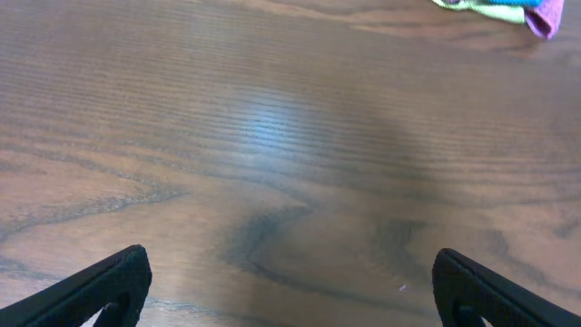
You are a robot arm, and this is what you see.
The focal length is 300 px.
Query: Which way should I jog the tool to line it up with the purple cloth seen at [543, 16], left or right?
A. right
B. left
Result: A
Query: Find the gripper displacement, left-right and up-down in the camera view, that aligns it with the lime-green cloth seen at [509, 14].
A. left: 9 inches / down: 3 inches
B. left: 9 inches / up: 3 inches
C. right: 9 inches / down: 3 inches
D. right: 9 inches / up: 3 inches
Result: D
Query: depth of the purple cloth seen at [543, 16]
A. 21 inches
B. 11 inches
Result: B
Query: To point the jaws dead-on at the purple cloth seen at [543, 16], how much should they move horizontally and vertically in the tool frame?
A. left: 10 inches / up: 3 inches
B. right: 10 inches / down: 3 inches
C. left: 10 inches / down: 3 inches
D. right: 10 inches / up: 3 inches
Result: D
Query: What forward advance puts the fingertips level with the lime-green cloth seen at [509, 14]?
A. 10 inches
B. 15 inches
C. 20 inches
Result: A
